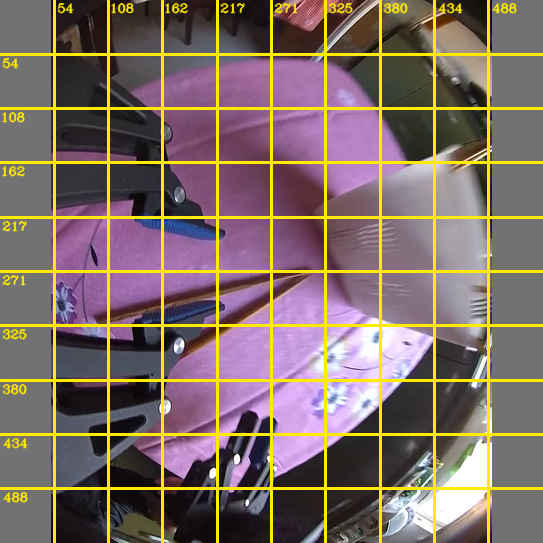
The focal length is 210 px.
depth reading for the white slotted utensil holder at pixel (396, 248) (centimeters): 13
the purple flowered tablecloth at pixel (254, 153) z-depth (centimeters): 19
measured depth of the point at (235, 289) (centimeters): 19
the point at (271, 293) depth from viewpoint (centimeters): 21
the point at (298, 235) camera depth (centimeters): 21
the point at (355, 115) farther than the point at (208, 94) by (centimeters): 7
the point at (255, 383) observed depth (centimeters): 21
